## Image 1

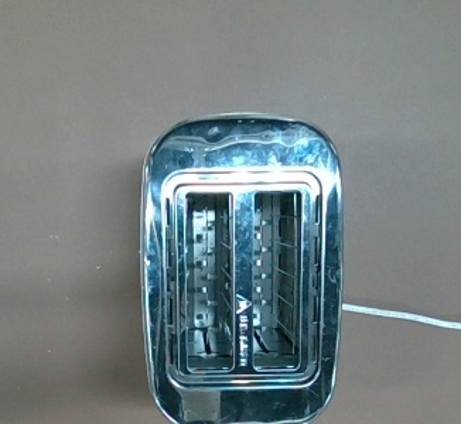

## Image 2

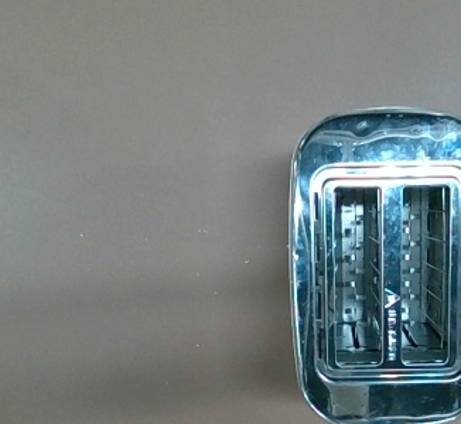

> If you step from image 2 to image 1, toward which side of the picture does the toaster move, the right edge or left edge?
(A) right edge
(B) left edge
B
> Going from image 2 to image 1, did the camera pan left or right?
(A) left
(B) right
B
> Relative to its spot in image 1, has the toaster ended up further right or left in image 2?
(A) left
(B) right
B
